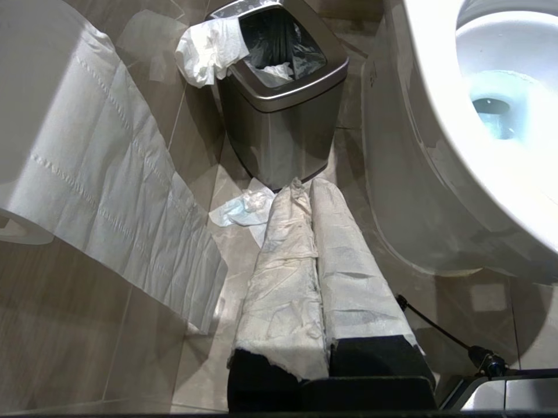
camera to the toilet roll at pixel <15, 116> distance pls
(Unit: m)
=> approximately 0.155 metres
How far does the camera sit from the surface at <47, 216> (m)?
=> approximately 0.164 metres
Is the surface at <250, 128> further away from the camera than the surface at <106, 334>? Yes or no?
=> yes
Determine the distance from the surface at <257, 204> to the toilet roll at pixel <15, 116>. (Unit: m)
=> approximately 0.661 metres
